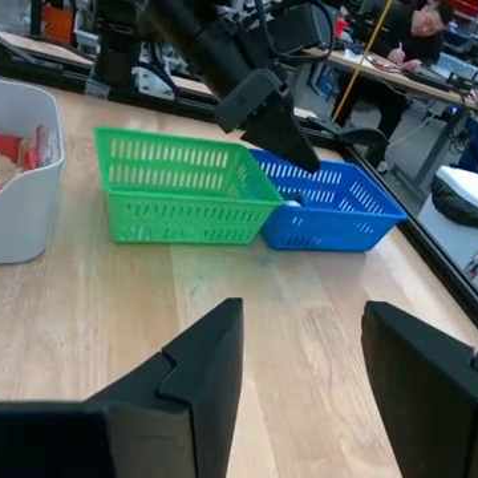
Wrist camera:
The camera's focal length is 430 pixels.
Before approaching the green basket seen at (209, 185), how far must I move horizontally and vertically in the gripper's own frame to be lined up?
To center the green basket seen at (209, 185) on the tool axis, the gripper moves 6.5 cm left and 4.8 cm down.
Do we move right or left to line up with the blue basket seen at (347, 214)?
Easy: right.
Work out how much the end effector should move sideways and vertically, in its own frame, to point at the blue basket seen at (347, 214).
The alignment correction needed for the blue basket seen at (347, 214) in the gripper's frame is 7.2 cm right and 6.5 cm down.
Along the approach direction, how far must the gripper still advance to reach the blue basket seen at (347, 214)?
Roughly 30.0 cm.
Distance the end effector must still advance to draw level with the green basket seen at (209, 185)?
The green basket seen at (209, 185) is 35.0 cm ahead.
